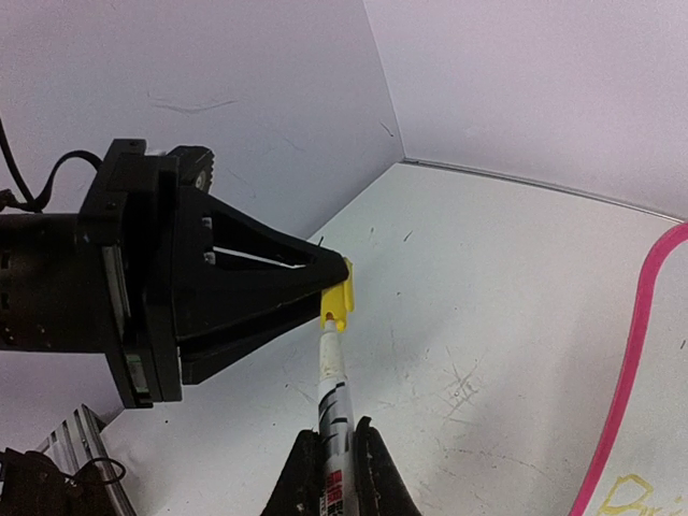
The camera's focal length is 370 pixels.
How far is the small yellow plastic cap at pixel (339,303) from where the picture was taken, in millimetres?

160

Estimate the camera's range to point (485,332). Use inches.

14.7

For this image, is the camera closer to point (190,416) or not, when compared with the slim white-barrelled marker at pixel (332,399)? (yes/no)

No

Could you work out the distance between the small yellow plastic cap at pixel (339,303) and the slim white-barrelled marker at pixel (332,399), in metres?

0.062

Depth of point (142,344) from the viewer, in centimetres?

11.3

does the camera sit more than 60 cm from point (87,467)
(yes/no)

No

